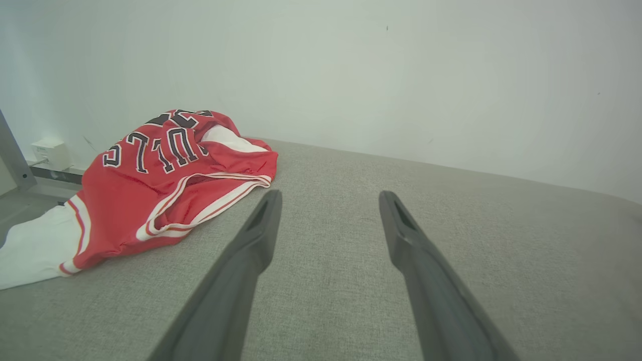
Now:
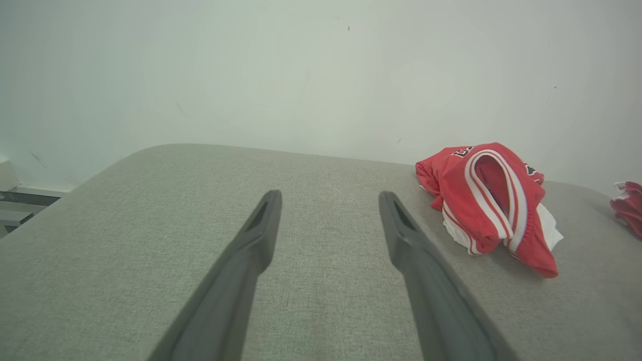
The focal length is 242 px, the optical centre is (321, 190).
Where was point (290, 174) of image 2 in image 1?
[326, 167]
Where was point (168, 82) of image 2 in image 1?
[210, 75]
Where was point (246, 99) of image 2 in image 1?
[282, 94]
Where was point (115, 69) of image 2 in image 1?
[162, 61]
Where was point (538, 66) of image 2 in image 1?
[580, 72]
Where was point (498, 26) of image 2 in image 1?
[540, 29]
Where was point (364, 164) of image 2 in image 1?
[397, 161]
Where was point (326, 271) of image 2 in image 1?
[364, 257]
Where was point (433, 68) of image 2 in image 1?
[469, 70]
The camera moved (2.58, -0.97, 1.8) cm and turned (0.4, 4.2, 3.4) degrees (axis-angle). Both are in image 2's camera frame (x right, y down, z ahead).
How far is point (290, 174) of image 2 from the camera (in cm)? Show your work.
Same point in image 1: (326, 167)
Lens distortion: small
Without the rotation = (326, 167) rotated by (-0.4, -4.2, -3.4) degrees = (307, 169)
Disparity in x = 307 - 290 = 17 px
Pixels from centre = 307 - 321 = -14 px
Depth = (focal length * move right - pixels from centre * move ahead) / disparity = (242 * 2.58 - (-14) * 1.8) / 17 = (624.36 - (-25.2)) / 17 = 649.56 / 17 = 38.2 cm
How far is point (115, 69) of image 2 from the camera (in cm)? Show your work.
Same point in image 1: (162, 61)
Lens distortion: too large to triangulate
Estimated depth ≈ 55.7 cm
